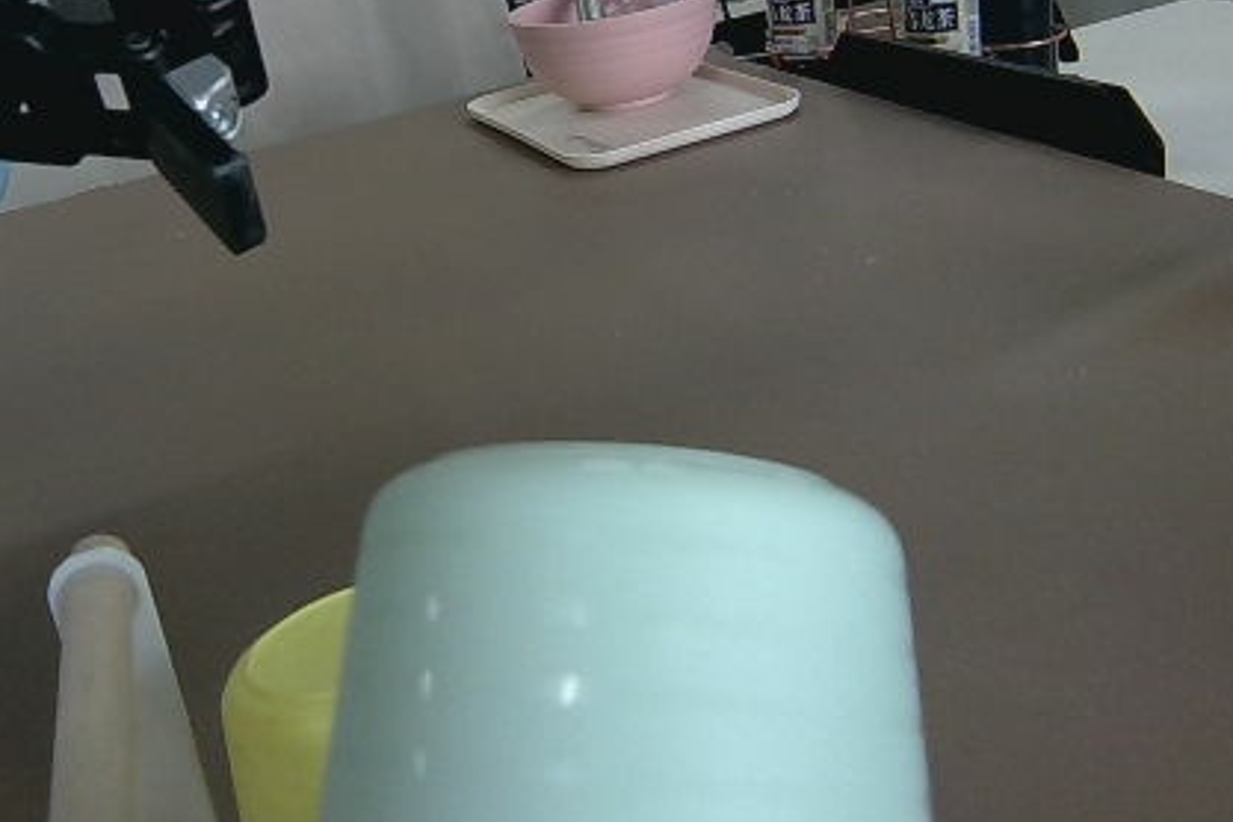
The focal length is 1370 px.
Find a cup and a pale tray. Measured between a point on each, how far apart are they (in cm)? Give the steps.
Cup: at (634, 690), depth ≈ 11.3 cm
Pale tray: at (719, 102), depth ≈ 121.5 cm
Gap across the image ≈ 24.6 cm
Depth gap = 121.5 - 11.3 = 110.2 cm
Distance = sqrt(gap across the image^2 + depth gap^2) = sqrt(24.6^2 + 110.2^2) = 112.9 cm
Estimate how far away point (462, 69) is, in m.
2.04
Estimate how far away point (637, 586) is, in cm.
11.8
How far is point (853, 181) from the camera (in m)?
0.96
